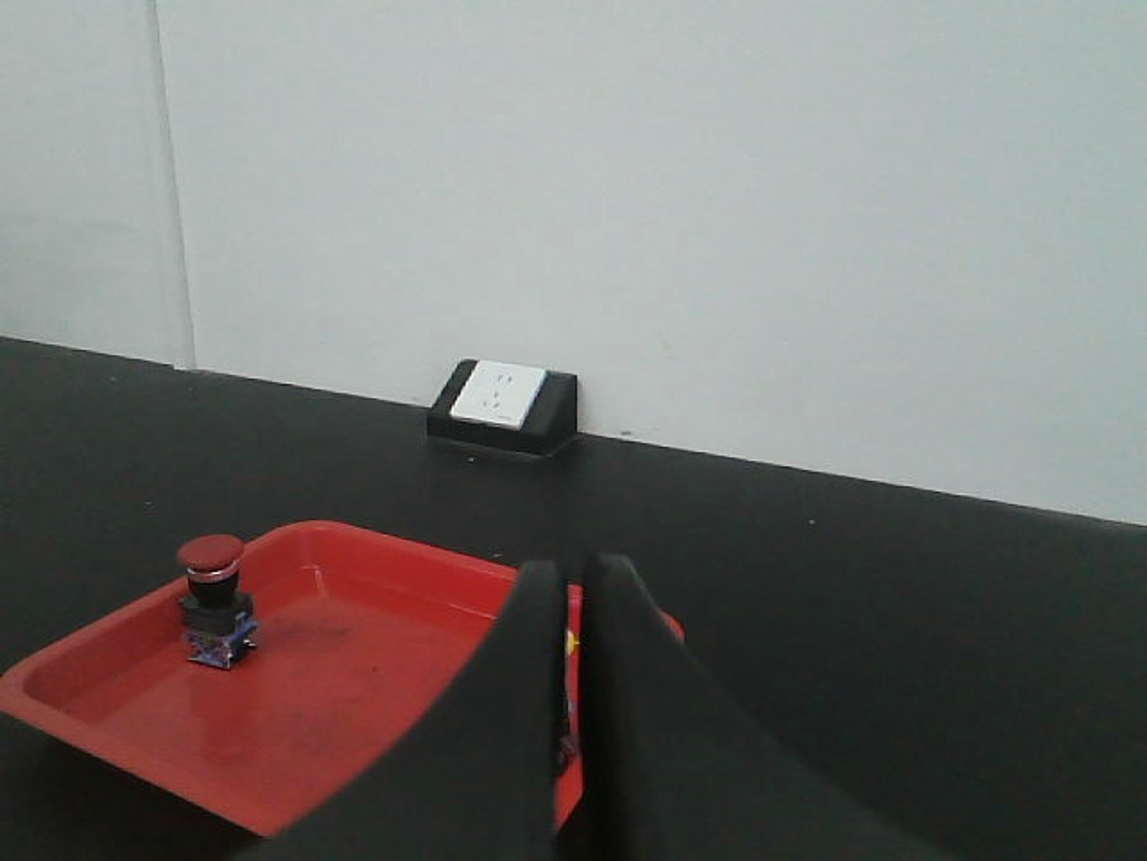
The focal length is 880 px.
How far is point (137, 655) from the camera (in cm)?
56.2
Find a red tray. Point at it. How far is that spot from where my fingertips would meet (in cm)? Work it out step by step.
Where the fingertips would meet: pixel (570, 623), depth ≈ 12.0 cm
Red tray: pixel (371, 617), depth ≈ 62.0 cm
Forward = object depth − fingertip depth = 62.0 − 12.0 = 50.0 cm
Right of the fingertips ≈ -13.8 cm
Down from the fingertips ≈ 12.1 cm
Total distance = √(forward² + right² + down²) = √(50.0² + (-13.8)² + 12.1²) = 53.3 cm
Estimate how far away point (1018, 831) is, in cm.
45.2
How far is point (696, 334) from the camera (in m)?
0.93
